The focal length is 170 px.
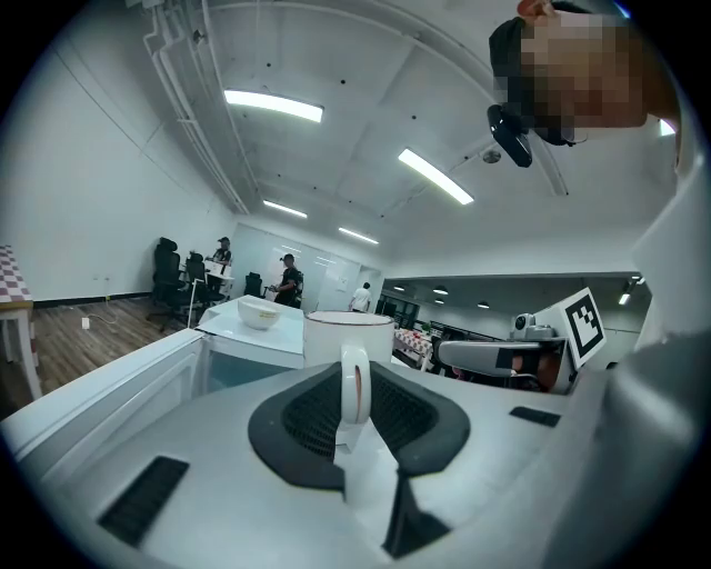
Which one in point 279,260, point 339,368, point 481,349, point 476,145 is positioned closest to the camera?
point 339,368

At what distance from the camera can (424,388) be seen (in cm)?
6.8

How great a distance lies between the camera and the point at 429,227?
4.353 metres

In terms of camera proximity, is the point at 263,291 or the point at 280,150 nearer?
the point at 280,150

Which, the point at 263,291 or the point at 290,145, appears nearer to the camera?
the point at 290,145

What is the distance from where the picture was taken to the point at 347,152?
2.808 meters

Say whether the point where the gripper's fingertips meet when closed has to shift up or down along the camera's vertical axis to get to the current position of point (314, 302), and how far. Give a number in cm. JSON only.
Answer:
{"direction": "down", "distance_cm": 59.6}

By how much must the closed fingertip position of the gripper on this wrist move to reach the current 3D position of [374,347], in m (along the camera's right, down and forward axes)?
(0.006, -0.009, -0.001)

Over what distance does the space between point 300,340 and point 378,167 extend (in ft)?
12.067

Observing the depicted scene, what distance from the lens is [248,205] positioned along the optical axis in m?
4.636

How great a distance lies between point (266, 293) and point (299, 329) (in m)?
4.867

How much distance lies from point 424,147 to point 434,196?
1295 mm

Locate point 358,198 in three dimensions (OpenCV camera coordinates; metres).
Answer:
(0.107, -2.322, 4.364)

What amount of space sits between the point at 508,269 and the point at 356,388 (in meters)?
3.458

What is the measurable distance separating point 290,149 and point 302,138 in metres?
0.531

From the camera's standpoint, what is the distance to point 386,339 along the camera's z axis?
0.113 m

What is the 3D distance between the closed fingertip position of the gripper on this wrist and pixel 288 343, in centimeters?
26.1

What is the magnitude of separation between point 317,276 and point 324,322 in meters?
5.256

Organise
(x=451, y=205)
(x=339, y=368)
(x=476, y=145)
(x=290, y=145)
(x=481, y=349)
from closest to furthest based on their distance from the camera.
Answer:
(x=339, y=368)
(x=481, y=349)
(x=476, y=145)
(x=290, y=145)
(x=451, y=205)

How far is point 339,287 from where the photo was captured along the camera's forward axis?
17.628 ft

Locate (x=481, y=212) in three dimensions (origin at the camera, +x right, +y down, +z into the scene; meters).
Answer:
(2.686, -1.464, 2.899)

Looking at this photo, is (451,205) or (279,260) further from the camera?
(279,260)

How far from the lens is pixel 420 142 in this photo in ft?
6.941

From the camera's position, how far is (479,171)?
83.05 inches

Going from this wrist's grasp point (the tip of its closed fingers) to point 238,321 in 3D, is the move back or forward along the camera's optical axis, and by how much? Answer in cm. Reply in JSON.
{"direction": "forward", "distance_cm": 21.5}

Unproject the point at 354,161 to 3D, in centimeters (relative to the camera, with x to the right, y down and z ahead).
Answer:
(1.1, -248.4, 302.6)

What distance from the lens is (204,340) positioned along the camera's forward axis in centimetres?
21.3
